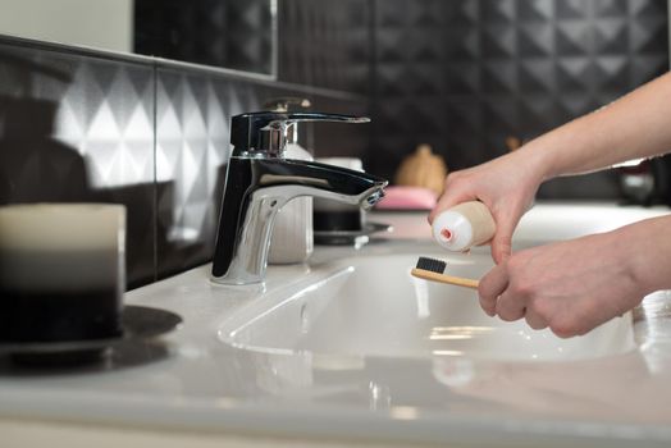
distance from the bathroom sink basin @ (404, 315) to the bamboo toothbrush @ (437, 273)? ~0.8 feet.
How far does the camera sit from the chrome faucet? ~3.7 feet.
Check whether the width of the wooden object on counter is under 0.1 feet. No.
